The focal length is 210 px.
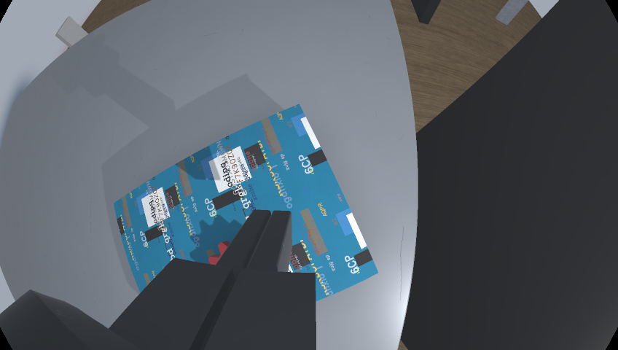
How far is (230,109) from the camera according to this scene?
18.3 cm

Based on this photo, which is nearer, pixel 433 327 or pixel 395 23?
pixel 395 23

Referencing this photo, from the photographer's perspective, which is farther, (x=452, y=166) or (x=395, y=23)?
(x=452, y=166)

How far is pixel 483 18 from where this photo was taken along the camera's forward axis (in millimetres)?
1301

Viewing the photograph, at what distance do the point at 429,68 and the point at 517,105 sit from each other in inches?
42.13

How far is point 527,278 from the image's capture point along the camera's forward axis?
0.230 metres

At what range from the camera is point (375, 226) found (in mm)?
163

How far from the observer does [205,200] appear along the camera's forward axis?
138mm

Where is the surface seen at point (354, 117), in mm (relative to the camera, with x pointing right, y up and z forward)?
(40, 50, 179)

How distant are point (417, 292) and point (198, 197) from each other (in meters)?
0.880

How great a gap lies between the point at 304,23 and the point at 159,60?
18.7 centimetres

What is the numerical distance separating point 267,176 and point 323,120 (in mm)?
73

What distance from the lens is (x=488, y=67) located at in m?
1.169

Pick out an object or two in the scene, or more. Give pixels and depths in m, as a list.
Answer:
- book (241,185): 0.139 m

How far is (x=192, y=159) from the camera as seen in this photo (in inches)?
5.65

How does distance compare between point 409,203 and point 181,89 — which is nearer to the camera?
point 409,203

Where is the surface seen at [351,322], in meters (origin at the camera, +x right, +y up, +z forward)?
(0.036, -0.124, 0.148)

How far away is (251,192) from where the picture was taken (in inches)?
5.45
